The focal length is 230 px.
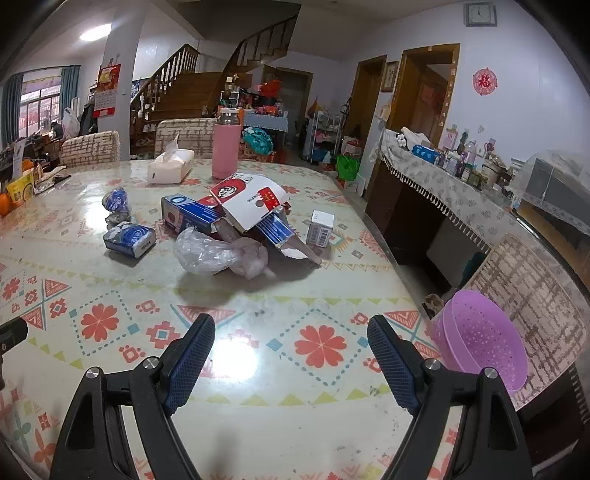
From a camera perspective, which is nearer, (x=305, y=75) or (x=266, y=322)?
(x=266, y=322)

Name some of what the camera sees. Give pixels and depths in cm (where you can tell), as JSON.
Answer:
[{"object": "cluttered sideboard", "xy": [461, 185], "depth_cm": 83.0}, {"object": "purple perforated basket", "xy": [479, 343]}, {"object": "red-and-white carton", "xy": [249, 205], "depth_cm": 25.2}, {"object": "small white box", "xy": [321, 227], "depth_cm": 33.0}, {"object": "crumpled clear plastic bag", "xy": [218, 255]}, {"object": "long blue box", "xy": [192, 214], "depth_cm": 28.6}]

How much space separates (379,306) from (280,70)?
5.102 meters

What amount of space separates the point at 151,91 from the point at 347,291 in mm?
4292

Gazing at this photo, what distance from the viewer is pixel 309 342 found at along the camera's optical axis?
220mm

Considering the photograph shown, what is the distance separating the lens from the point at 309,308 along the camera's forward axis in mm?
256

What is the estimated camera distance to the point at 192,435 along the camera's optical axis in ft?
0.403

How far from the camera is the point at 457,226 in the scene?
870 millimetres

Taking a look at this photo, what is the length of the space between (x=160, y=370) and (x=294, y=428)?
13.7cm

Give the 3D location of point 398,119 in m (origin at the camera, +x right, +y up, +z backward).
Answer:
(1.285, 1.623, -2.140)

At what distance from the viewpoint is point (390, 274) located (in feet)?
1.106

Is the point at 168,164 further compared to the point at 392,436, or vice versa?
the point at 168,164

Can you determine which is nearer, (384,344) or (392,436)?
(384,344)

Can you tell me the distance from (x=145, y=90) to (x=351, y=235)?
3.948 meters

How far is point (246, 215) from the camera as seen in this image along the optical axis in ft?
0.812

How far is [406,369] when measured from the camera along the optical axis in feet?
0.231

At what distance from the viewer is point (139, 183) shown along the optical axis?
470 mm

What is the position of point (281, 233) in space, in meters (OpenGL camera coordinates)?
(-0.013, 0.028, -0.297)
